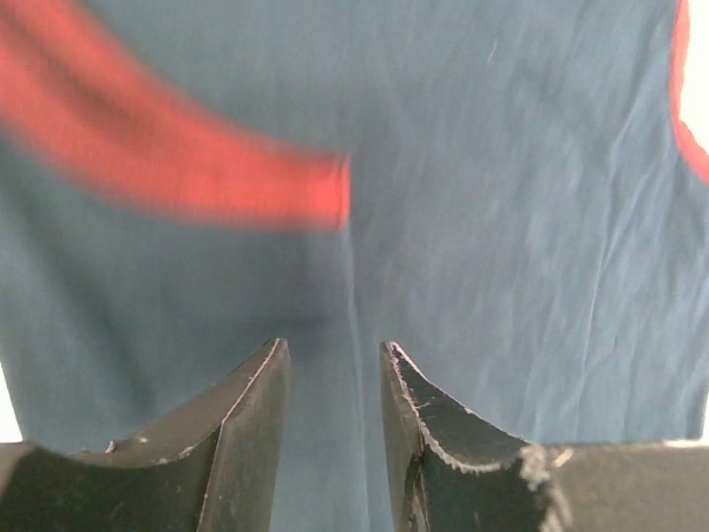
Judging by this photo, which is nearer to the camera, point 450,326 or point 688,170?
point 450,326

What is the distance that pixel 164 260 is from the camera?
155mm

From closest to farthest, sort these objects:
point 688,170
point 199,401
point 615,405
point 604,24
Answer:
point 199,401 < point 604,24 < point 688,170 < point 615,405

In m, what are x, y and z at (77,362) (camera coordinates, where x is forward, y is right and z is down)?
(0.151, -0.092, 0.032)

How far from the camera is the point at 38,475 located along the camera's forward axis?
0.034 meters

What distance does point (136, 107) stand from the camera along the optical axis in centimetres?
14.2

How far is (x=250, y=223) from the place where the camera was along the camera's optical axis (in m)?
0.163

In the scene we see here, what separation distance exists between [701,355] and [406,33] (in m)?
0.287

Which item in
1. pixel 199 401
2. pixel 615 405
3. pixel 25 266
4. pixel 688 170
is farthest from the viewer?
pixel 615 405

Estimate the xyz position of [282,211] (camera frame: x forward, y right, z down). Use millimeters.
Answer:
(167, -26, -20)

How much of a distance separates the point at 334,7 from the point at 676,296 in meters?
0.256

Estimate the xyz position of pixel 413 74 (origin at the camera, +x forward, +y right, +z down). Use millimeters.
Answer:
(175, 22, -73)

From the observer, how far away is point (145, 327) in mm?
157

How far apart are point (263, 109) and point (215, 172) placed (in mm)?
27

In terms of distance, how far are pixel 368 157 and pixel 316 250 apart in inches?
1.59

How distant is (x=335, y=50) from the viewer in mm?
162

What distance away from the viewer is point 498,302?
0.218m

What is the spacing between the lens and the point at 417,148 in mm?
183

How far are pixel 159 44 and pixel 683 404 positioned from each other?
36.4cm

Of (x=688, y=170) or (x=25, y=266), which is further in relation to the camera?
(x=688, y=170)

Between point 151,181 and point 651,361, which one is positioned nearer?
point 151,181

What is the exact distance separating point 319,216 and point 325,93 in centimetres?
4.4

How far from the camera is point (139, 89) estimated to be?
0.141 m
